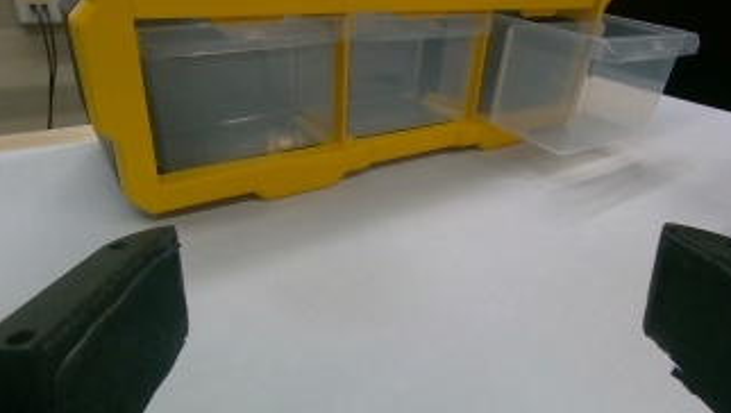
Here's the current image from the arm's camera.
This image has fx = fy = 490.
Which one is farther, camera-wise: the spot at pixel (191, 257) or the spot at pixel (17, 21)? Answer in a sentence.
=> Of the spot at pixel (191, 257) and the spot at pixel (17, 21), the more distant from the viewpoint is the spot at pixel (17, 21).
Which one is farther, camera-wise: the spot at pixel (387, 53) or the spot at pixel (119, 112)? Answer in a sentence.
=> Of the spot at pixel (387, 53) and the spot at pixel (119, 112), the more distant from the viewpoint is the spot at pixel (387, 53).
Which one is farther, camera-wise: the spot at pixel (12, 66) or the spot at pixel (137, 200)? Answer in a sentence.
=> Of the spot at pixel (12, 66) and the spot at pixel (137, 200), the more distant from the viewpoint is the spot at pixel (12, 66).
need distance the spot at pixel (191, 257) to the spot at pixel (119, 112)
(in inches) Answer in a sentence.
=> The vector from the spot at pixel (191, 257) to the spot at pixel (119, 112) has a length of 3.1 inches.
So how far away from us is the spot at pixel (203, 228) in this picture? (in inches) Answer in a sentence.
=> Seen from the camera, the spot at pixel (203, 228) lies at a depth of 10.7 inches.
